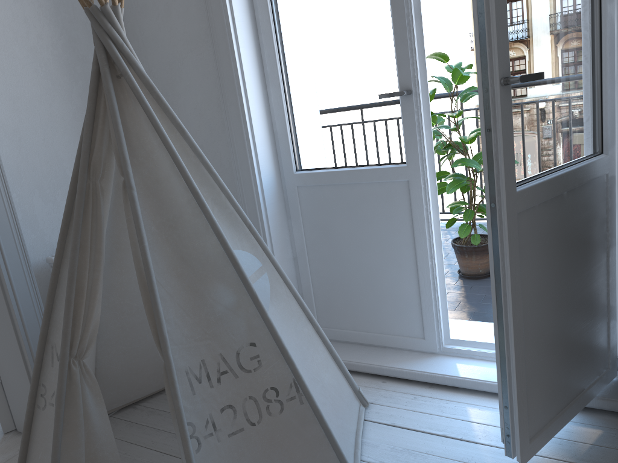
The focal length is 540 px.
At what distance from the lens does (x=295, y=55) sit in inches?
82.8

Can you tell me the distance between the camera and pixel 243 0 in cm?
207

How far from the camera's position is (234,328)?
58.8 inches

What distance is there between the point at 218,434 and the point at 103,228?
641mm

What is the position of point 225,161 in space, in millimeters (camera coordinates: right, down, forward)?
(-353, -313, 2262)

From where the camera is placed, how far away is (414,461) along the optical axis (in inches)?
64.5

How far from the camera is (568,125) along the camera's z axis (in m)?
1.45

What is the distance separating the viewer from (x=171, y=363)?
52.4 inches

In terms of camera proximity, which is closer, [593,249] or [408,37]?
[593,249]

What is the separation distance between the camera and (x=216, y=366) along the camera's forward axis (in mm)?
1449

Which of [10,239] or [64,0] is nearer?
[10,239]

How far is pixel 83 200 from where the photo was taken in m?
1.45

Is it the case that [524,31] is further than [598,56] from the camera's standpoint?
No

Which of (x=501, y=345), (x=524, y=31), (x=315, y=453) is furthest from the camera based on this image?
(x=315, y=453)

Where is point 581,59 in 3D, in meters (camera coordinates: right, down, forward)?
(0.74, -0.48, 1.46)

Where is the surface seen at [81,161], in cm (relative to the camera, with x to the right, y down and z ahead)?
(-62, -20, 145)

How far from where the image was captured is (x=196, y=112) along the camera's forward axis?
89.3 inches

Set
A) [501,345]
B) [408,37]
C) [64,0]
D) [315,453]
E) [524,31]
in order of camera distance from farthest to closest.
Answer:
[64,0]
[408,37]
[315,453]
[501,345]
[524,31]

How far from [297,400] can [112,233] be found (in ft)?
2.72

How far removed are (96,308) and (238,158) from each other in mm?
927

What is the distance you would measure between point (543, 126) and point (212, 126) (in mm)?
1341

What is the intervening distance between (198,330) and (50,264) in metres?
0.87

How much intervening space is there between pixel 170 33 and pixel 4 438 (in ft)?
5.76
